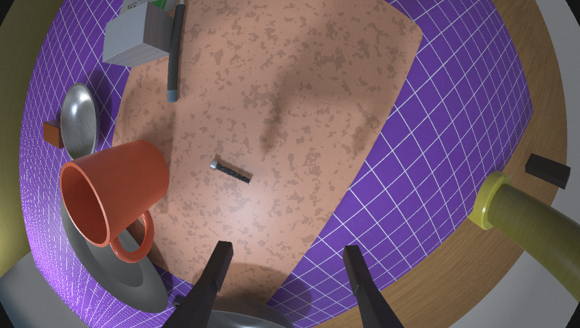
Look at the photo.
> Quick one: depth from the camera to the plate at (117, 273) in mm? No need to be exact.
~214 millimeters
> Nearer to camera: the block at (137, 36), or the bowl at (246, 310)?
the block
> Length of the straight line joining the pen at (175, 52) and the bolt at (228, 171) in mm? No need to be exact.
~118 millimeters
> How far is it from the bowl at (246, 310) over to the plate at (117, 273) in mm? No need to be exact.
~256 millimeters
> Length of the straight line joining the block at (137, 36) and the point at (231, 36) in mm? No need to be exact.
~79 millimeters
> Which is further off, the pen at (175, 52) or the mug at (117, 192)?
the pen
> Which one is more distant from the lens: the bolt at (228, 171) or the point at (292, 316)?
the point at (292, 316)
